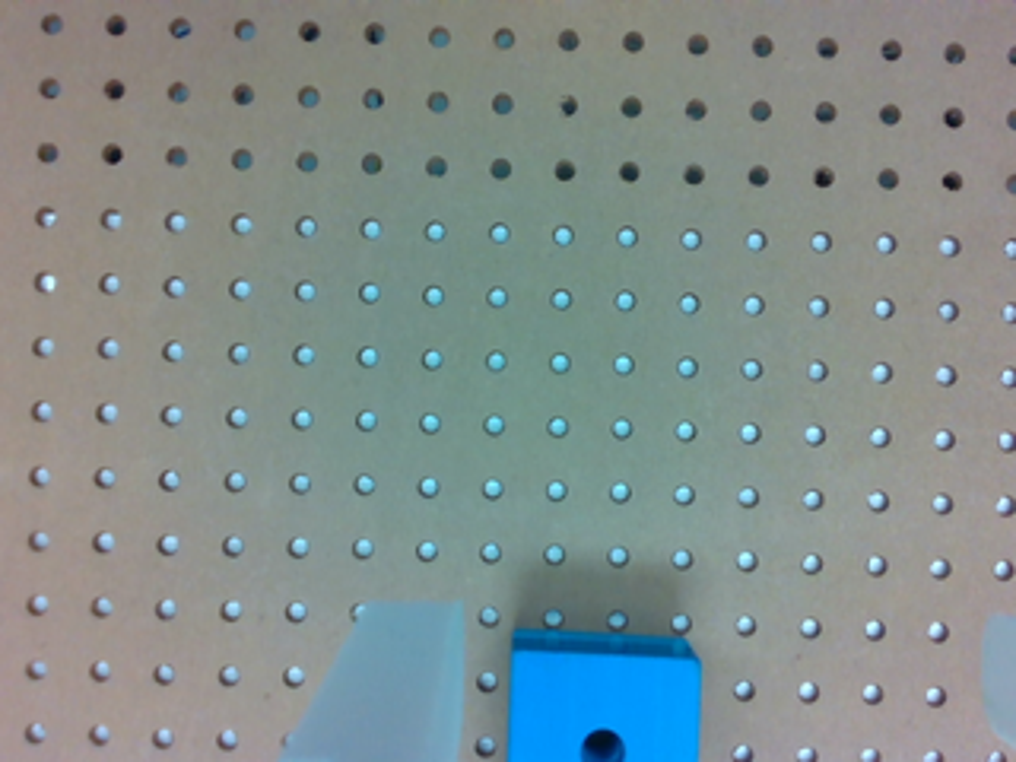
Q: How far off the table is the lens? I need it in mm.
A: 386
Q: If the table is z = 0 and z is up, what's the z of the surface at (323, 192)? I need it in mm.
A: 0
